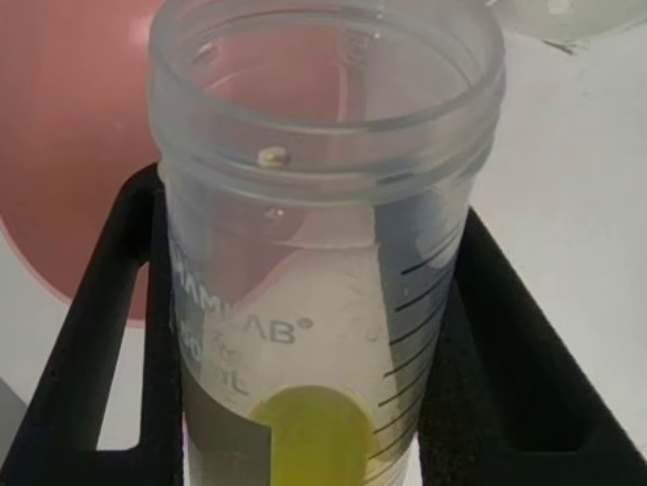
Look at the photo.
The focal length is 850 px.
> Who's farther from the camera here, the spot at (x=609, y=29) or the spot at (x=323, y=457)?
The spot at (x=609, y=29).
> Compute the depth of the spot at (x=627, y=361) in camera coordinates. Use inches.
11.5 inches.
> Quick one: depth of the spot at (x=263, y=388) (inches)?
3.8 inches.
